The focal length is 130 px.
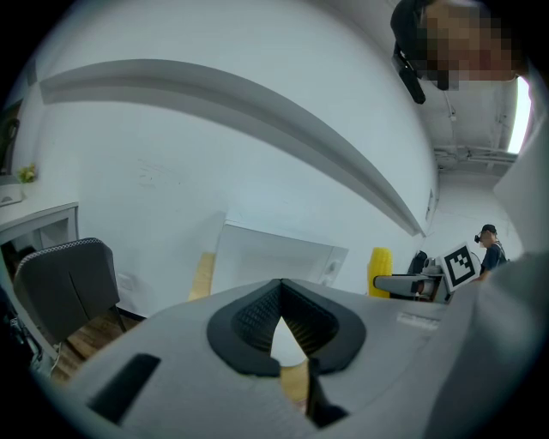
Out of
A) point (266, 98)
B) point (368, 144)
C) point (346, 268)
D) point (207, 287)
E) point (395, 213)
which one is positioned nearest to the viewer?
point (207, 287)

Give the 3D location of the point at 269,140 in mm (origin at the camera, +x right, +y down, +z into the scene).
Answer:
(-35, -393, 597)

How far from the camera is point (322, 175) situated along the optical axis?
2.435 ft

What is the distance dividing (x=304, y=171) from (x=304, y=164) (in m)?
0.045

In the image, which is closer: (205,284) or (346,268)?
(205,284)

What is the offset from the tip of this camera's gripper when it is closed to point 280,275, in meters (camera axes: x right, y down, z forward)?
(0.002, 0.123, 0.263)

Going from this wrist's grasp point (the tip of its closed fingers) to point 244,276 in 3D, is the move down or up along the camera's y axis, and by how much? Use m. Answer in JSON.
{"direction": "down", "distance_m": 0.110}

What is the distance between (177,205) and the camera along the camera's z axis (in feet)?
1.682

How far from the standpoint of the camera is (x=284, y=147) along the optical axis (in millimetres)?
630

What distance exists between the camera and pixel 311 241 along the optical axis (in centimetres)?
38.5

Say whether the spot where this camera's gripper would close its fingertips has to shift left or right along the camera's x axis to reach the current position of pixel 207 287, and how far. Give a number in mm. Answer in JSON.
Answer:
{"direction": "left", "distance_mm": 245}

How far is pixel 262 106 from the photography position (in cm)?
52.1

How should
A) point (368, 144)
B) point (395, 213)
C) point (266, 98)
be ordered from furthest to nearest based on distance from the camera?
point (395, 213), point (368, 144), point (266, 98)

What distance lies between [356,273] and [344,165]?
103.2 centimetres

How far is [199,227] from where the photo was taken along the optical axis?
22.29 inches

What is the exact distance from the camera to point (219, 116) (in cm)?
49.1

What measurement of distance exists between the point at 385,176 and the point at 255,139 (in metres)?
0.905

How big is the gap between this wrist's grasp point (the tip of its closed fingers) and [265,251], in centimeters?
23.3

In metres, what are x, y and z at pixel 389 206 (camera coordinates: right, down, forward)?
(1.184, -0.121, 1.112)

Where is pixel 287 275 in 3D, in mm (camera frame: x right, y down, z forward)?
(34, 182, 383)

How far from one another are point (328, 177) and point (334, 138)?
0.779 feet

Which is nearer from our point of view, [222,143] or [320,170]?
[222,143]

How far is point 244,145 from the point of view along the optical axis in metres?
0.564

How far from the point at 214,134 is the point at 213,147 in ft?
0.209

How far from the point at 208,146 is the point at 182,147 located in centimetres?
12.1

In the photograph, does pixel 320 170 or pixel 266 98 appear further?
pixel 320 170

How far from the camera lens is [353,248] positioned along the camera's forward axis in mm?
996
